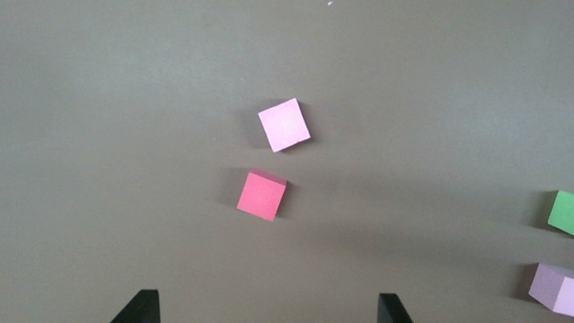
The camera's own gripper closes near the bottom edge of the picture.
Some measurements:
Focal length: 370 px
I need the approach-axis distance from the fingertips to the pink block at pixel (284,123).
39.6cm.
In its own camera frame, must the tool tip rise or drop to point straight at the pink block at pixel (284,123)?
Up.
